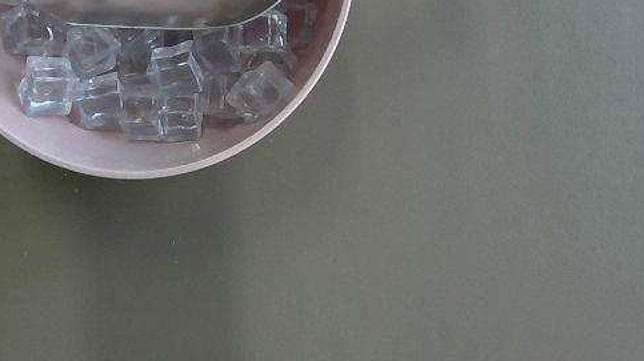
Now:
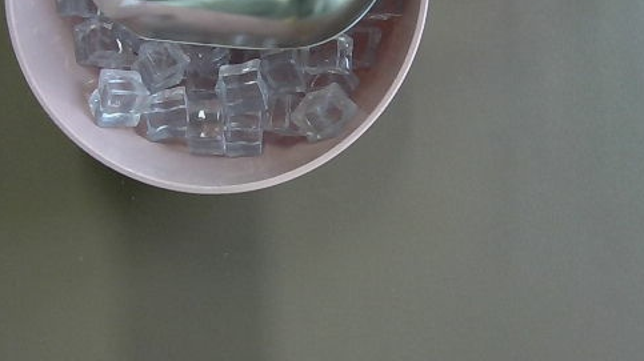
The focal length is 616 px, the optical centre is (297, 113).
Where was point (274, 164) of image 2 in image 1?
[211, 145]
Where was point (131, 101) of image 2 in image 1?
[60, 89]
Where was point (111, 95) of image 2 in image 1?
[37, 82]
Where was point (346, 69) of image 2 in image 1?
[280, 47]
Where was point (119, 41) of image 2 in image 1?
[49, 29]
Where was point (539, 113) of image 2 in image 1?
[483, 85]
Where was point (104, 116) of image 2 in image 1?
[32, 105]
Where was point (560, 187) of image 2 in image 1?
[507, 158]
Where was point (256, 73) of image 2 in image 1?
[188, 54]
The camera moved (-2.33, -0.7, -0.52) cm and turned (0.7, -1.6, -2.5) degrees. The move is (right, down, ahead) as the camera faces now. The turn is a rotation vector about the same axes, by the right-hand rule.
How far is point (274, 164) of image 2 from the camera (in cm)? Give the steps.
In image 1: (211, 145)
Lens distortion: small
With the camera's turn undone = (211, 145) rotated by (-0.7, 1.6, 2.5) degrees = (227, 149)
Disparity in x = 227 - 274 = -47 px
Pixels from centre = 227 - 297 = -70 px
Depth = (focal length * move right - pixels from centre * move ahead) / disparity = (616 * (-2.33) - (-70) * (-0.52)) / (-47) = (-1435.28 - 36.4) / (-47) = -1471.68 / (-47) = 31.3 cm
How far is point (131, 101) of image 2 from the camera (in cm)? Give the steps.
In image 1: (60, 89)
Lens distortion: small
With the camera's turn undone = (60, 89) rotated by (-0.7, 1.6, 2.5) degrees = (81, 87)
Disparity in x = 81 - 131 = -50 px
Pixels from centre = 81 - 297 = -216 px
Depth = (focal length * move right - pixels from centre * move ahead) / disparity = (616 * (-2.33) - (-216) * (-0.52)) / (-50) = (-1435.28 - 112.32) / (-50) = -1547.6 / (-50) = 31.0 cm
